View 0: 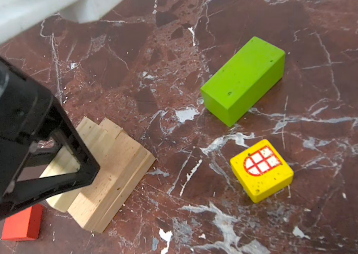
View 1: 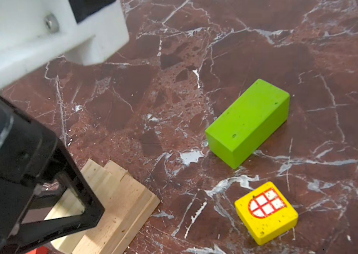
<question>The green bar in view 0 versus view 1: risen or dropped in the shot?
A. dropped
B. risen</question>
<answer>B</answer>
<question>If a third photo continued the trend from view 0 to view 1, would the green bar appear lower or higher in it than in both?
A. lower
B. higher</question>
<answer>A</answer>
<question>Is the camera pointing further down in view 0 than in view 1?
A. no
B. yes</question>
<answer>B</answer>
